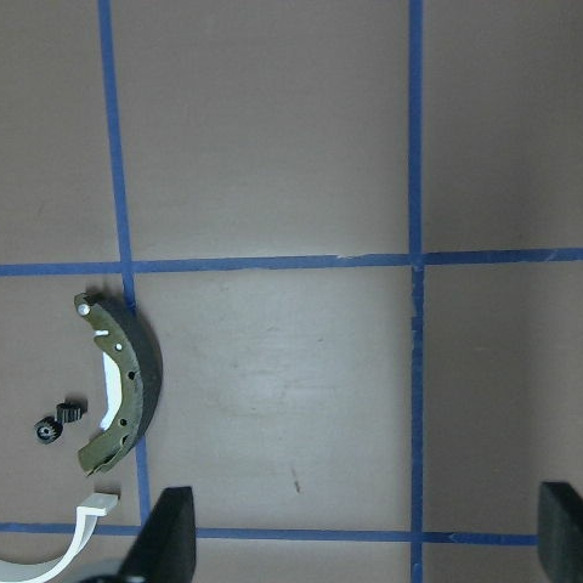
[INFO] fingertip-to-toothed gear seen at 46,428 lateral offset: 10 inches left
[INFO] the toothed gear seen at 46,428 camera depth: 19 inches
